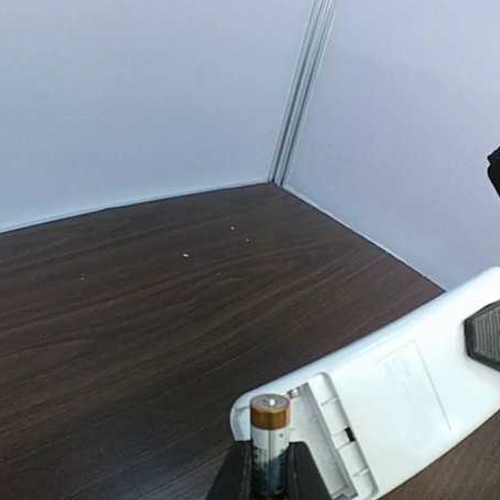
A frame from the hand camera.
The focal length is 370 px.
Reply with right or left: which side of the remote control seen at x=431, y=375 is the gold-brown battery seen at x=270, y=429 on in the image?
left
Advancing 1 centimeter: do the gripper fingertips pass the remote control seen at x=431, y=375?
No.
